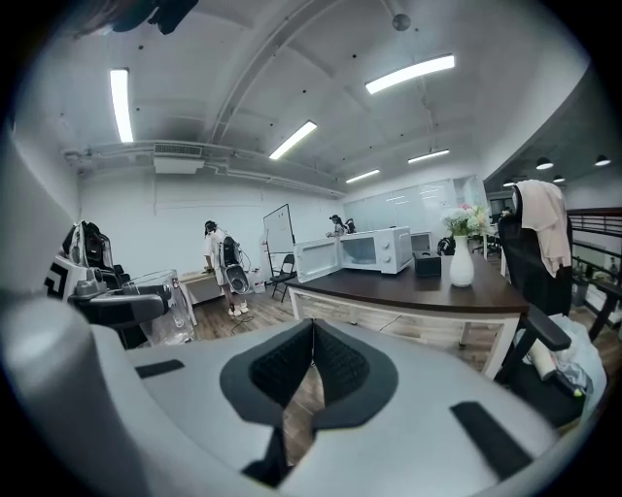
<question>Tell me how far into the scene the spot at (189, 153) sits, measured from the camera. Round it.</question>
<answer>Somewhere near 201 centimetres.</answer>
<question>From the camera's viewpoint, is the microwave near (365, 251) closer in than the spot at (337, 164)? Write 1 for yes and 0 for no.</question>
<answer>1</answer>
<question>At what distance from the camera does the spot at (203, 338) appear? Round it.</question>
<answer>I'd say 151 centimetres.</answer>
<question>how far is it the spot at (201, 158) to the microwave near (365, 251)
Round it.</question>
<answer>The distance is about 355 centimetres.</answer>
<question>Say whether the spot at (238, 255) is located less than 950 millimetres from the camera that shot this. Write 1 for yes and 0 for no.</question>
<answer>0</answer>
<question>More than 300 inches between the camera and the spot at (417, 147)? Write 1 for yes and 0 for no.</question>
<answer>0</answer>
